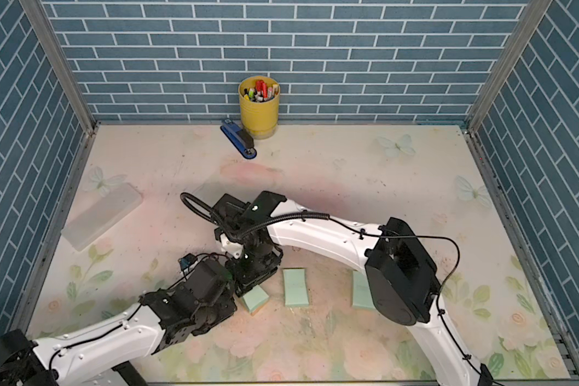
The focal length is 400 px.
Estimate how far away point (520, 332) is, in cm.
85.7
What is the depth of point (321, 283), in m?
0.92
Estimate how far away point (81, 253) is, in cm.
96.5
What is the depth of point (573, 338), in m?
0.89
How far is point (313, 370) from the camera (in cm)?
80.3
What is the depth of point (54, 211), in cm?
108.9
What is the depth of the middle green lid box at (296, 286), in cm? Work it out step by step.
Edges: (296, 266), (296, 306)
True span ≈ 8.6 cm
Apparent span = 306 - 266 = 40 px
Depth = focal length * true span / apparent span = 400 * 8.6 / 40 = 86.0 cm
